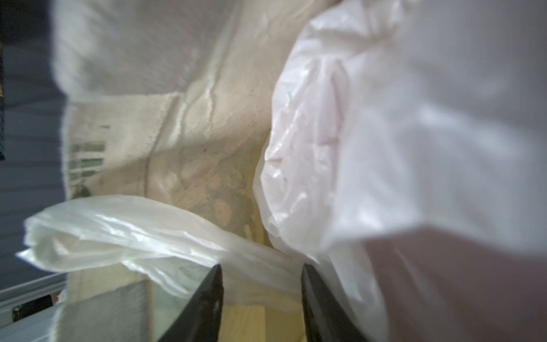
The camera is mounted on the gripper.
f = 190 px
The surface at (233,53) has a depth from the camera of 72 mm.
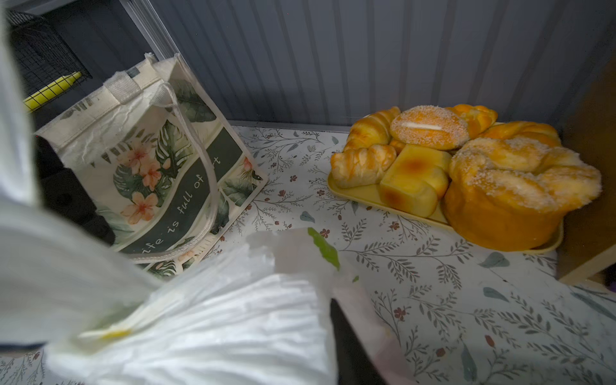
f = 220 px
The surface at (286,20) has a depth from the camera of 420 mm.
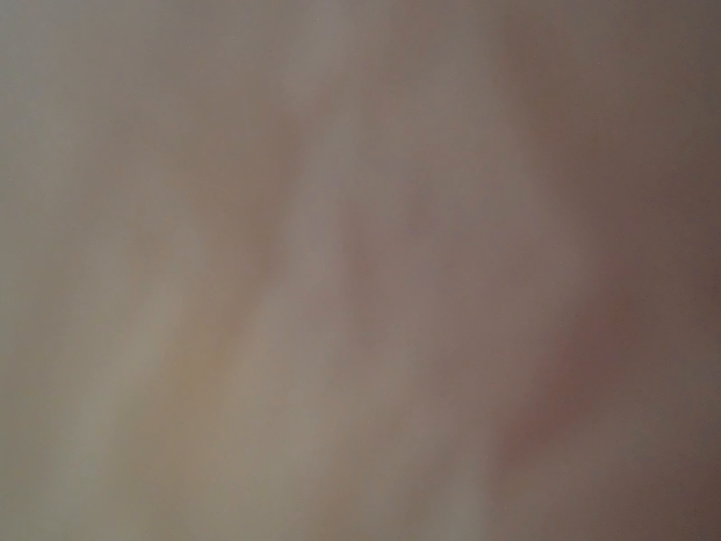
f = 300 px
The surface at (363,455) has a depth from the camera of 91 mm.
